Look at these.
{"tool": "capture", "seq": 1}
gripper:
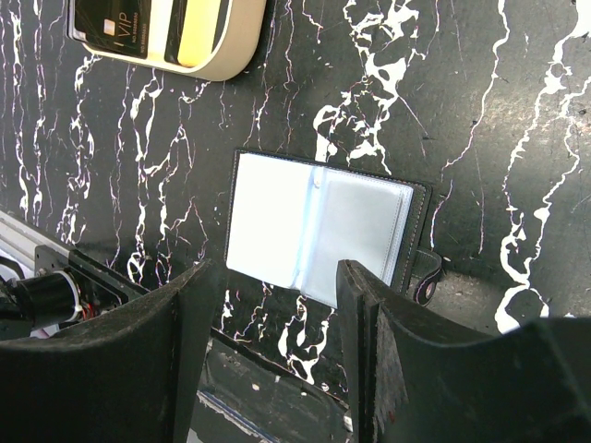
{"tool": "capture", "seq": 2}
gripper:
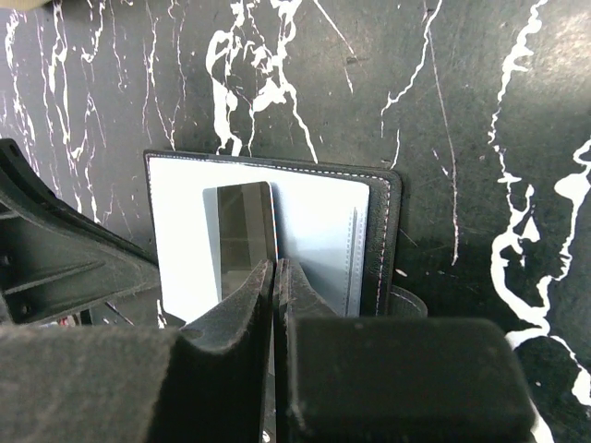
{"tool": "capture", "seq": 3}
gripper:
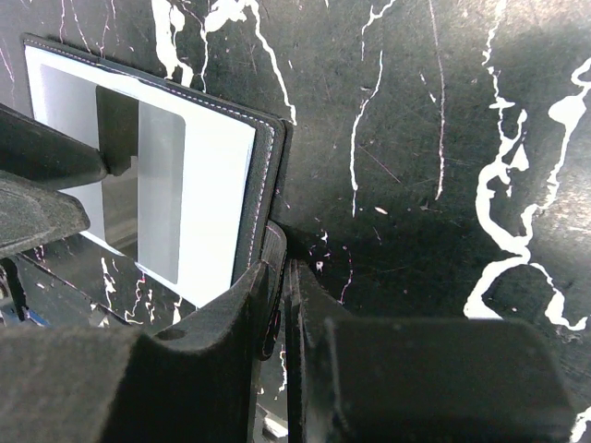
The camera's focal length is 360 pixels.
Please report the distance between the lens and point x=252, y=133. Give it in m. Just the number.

0.135

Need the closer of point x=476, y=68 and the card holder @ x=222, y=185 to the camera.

point x=476, y=68

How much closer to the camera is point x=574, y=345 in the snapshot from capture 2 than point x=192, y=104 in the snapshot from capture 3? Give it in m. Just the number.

0.044

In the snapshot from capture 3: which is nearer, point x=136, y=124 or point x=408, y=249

point x=408, y=249

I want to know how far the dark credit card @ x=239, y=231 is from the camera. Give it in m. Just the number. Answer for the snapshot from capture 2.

0.167

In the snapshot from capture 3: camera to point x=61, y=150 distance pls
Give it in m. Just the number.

0.163

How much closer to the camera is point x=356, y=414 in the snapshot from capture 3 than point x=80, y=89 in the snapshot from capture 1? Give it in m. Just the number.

0.377

